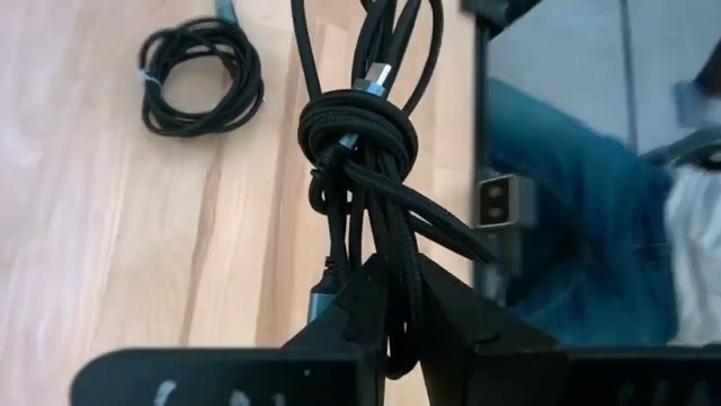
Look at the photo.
straight-line distance the spot at pixel [47, 86] to the spot at pixel [328, 108] (inches):
9
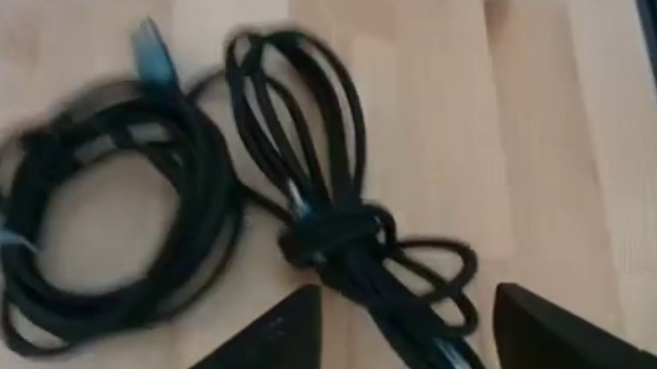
straight-line distance the spot at pixel [656, 53] to the spot at pixel [224, 223] (inches):
9
